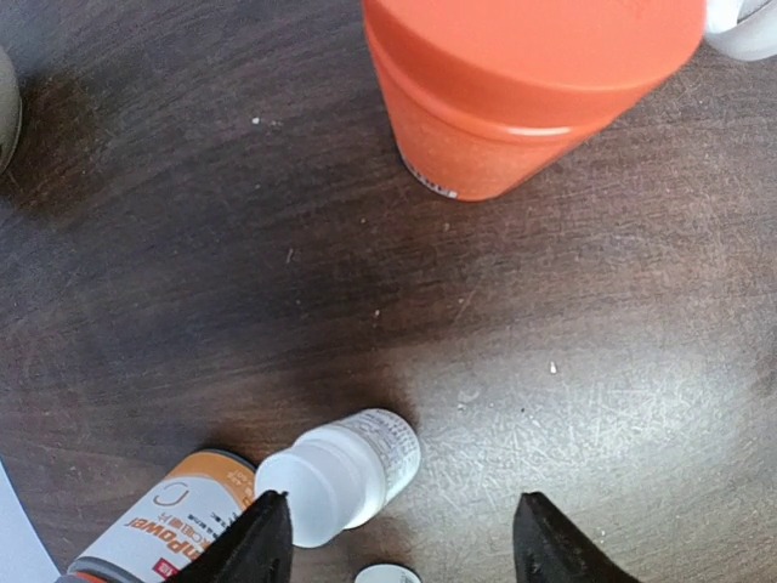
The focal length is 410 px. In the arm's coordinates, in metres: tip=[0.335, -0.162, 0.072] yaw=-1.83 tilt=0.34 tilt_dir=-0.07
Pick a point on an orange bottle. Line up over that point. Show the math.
Orange bottle: pixel (494, 85)
Where the gripper would land: (413, 431)
Gap right in the image ≈ 0.012 m
Gap up in the image ≈ 0.083 m
Image right, in the arm's axes = (cos(yaw), sin(yaw)) = (cos(-1.83), sin(-1.83)) = (-0.256, -0.967)
Image up, in the arm's axes = (-sin(yaw), cos(yaw)) = (0.967, -0.256)
Move = gap right × image right + gap up × image up = 0.012 × (-0.256, -0.967) + 0.083 × (0.967, -0.256) = (0.077, -0.033) m
Target = tip + move = (0.335, -0.162) + (0.077, -0.033) = (0.412, -0.195) m
Distance to move = √(0.077² + (-0.033)²) = 0.084 m
Lined up before moving (within 0.02 m)? 0.084 ≥ 0.02, so no
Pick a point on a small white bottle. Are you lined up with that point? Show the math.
Small white bottle: pixel (349, 467)
Where the gripper would land: (413, 431)
Gap right in the image ≈ -0.016 m
Gap up in the image ≈ 0.008 m (measured parallel to the ground, though from here the point appears below the landing spot)
Image right, in the arm's axes = (cos(yaw), sin(yaw)) = (cos(-1.83), sin(-1.83)) = (-0.256, -0.967)
Image up, in the arm's axes = (-sin(yaw), cos(yaw)) = (0.967, -0.256)
Move = gap right × image right + gap up × image up = -0.016 × (-0.256, -0.967) + 0.008 × (0.967, -0.256) = (0.012, 0.013) m
Target = tip + move = (0.335, -0.162) + (0.012, 0.013) = (0.347, -0.149) m
Distance to move = √(0.012² + 0.013²) = 0.018 m
Lined up (within 0.02 m)? 0.018 < 0.02, so yes
